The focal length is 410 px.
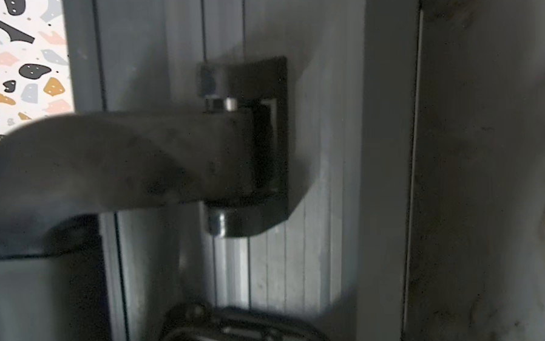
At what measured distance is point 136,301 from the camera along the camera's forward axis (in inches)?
4.72

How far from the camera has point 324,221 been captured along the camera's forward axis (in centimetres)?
9.3

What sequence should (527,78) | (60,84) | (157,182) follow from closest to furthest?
(157,182), (527,78), (60,84)

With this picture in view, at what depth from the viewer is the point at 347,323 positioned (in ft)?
0.313

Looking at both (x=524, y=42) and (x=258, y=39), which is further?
(x=524, y=42)

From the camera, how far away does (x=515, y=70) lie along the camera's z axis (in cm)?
17.5

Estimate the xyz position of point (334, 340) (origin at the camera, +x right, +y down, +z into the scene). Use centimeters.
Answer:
(1.5, 3.8, 9.7)

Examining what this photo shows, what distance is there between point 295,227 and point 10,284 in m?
0.056

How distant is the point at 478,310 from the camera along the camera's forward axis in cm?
21.0

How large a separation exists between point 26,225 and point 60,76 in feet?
2.010

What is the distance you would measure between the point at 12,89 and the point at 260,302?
0.666m

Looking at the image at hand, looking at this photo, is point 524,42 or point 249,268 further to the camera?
point 524,42

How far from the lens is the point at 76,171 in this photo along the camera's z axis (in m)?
0.079

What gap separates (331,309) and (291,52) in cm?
5.6

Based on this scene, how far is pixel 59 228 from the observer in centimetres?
8.2

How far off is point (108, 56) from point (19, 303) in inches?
2.42

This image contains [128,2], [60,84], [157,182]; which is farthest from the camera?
[60,84]

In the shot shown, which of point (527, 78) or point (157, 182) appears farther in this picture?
point (527, 78)

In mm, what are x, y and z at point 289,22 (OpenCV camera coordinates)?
(4, -30, 88)

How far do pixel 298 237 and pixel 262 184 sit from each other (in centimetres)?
1.5

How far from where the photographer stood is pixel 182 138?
83 mm

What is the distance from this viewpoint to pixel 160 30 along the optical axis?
0.105 meters

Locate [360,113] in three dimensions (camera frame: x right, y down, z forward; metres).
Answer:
(0.019, -0.011, 0.086)
